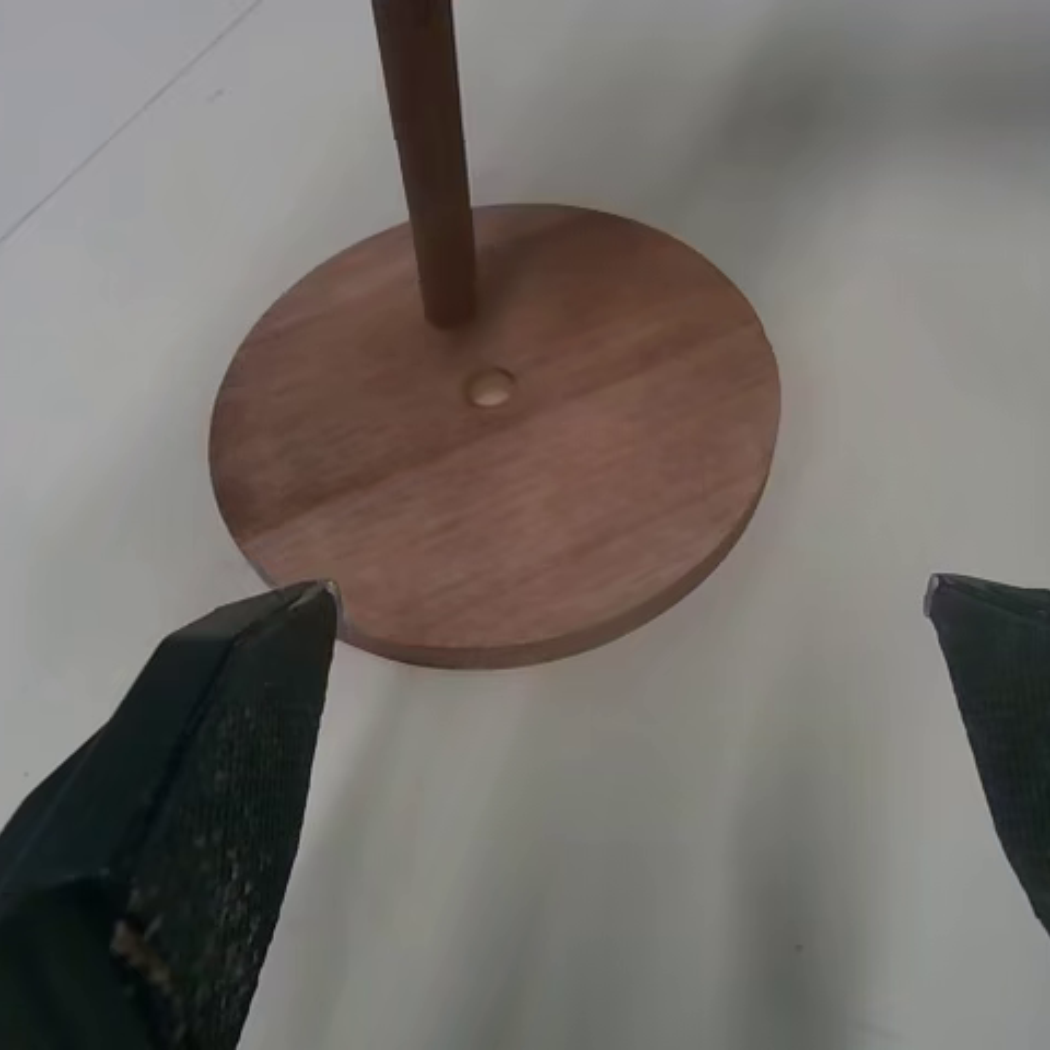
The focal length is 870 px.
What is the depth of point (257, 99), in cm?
30.9
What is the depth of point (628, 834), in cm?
16.5
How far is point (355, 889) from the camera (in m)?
0.163
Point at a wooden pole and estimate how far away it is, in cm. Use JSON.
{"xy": [416, 44], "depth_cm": 14.2}
